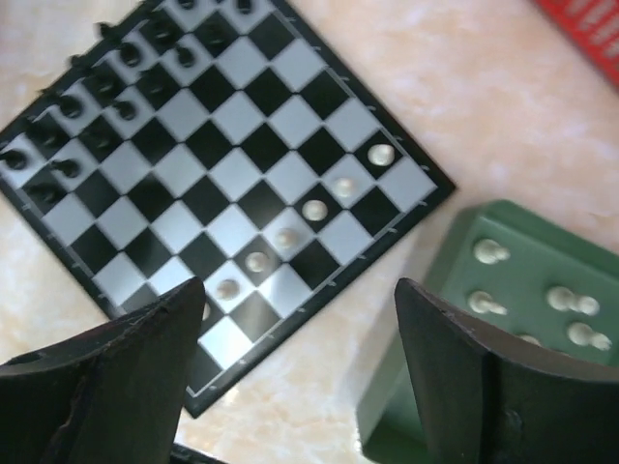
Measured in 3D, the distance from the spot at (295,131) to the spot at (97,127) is 6.3 in.
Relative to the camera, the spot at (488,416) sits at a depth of 3.0 in.
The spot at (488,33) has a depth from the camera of 12.2 in.
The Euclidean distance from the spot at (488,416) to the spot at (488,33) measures 13.0 in.
